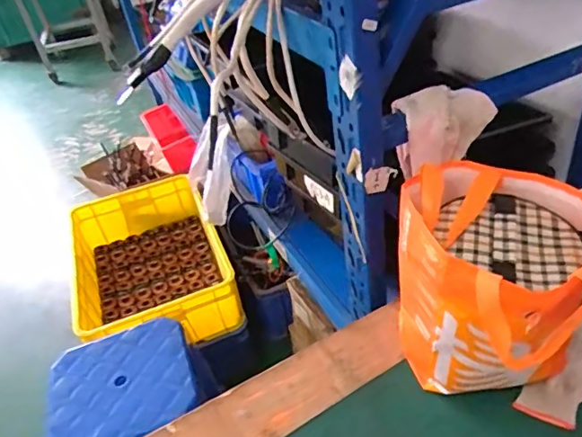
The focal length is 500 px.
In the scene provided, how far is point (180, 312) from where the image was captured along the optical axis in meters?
1.35

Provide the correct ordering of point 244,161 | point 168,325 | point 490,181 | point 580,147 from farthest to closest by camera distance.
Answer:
point 244,161 > point 168,325 > point 580,147 > point 490,181

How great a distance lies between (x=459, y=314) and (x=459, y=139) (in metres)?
0.31

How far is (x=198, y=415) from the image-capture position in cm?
70.2

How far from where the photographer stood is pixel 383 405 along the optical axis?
2.164 ft

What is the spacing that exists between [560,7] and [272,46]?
0.94m

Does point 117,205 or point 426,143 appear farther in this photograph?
point 117,205

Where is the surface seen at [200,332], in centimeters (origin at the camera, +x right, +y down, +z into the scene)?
(-24.9, 31.6, 142.2)

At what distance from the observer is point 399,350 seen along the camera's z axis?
0.73 metres

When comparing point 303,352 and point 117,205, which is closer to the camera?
point 303,352

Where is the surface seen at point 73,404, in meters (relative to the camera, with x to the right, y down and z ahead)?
(-0.444, 0.379, 1.066)

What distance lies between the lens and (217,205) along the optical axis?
1439 mm

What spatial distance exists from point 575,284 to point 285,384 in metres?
0.41

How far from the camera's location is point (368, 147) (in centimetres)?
69.9

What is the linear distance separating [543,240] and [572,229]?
4.4 centimetres

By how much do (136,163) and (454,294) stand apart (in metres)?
1.71

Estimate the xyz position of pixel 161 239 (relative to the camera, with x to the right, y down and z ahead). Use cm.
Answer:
(-45.8, 7.5, 182.6)

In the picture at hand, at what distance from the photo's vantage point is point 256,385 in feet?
2.40

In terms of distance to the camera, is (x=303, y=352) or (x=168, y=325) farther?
(x=168, y=325)

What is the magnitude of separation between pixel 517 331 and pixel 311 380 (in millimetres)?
314

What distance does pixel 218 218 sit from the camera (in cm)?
143.3

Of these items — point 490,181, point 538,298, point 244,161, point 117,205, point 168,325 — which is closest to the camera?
point 538,298

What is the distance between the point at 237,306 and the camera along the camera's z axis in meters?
1.45
